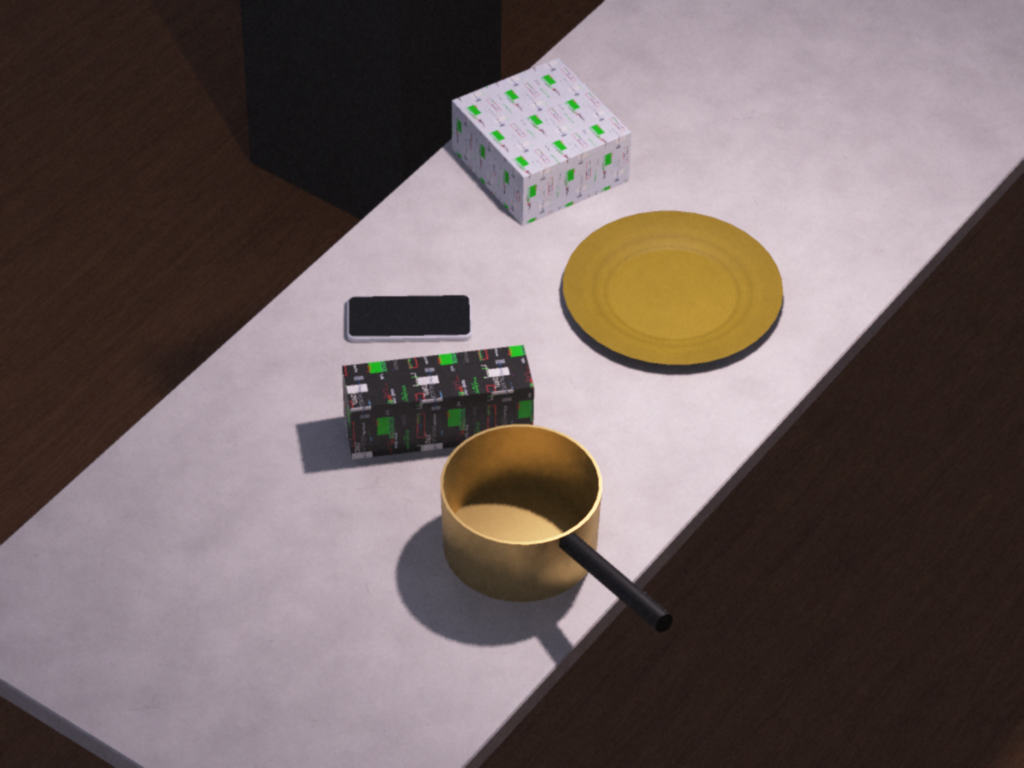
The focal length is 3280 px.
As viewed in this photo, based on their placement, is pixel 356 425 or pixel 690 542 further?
pixel 690 542

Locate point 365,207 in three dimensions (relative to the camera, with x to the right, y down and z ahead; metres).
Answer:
(-0.233, -0.280, 5.199)

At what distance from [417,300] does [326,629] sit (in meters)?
0.49

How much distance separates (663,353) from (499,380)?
225mm

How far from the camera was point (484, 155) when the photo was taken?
3858mm

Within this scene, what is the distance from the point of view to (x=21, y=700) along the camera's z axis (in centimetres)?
336.0

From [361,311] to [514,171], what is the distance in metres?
0.25

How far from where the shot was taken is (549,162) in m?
3.80

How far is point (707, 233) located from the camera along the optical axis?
3819mm

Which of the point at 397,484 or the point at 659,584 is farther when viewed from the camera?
the point at 659,584

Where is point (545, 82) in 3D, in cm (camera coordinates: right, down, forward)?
(4.0, -35.9, 390.2)

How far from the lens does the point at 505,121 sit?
12.639 ft

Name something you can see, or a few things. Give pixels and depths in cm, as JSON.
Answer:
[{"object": "phone", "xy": [409, 318], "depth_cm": 372.2}, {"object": "box", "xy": [434, 399], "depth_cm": 353.4}]

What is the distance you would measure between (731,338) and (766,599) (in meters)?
1.06

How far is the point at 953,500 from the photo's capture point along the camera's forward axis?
4.83 m

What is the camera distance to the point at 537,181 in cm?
380.4

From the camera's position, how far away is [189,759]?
3294mm

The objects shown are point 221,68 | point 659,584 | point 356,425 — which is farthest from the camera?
point 221,68
